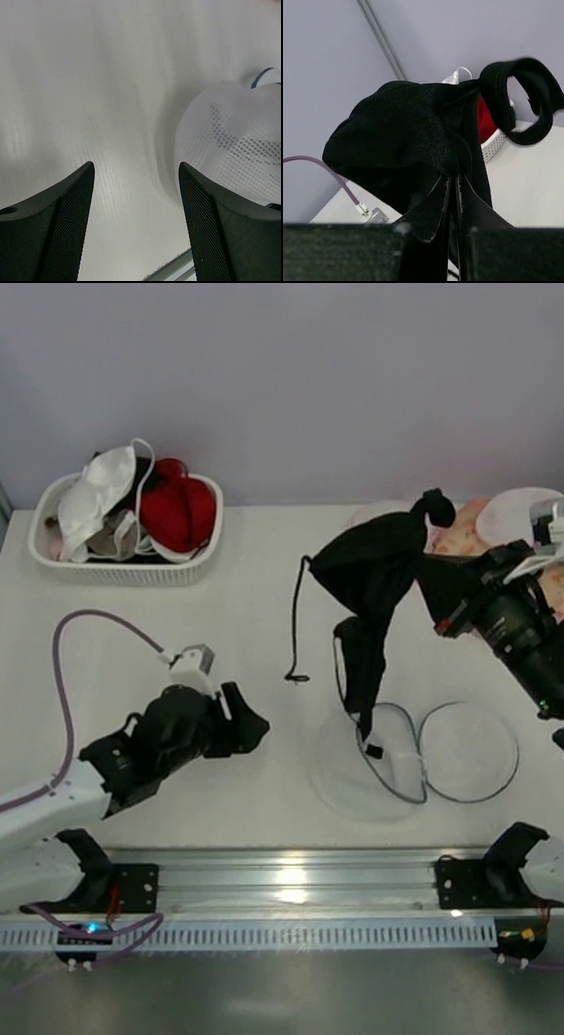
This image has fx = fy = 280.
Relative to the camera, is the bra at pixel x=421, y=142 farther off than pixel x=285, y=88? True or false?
false
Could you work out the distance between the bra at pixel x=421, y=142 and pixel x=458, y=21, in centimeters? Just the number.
65.8
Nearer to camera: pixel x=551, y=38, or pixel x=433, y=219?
pixel x=433, y=219
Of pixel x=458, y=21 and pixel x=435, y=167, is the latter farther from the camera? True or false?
false
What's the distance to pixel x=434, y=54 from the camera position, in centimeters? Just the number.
86.3
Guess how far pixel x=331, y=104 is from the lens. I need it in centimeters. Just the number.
88.0
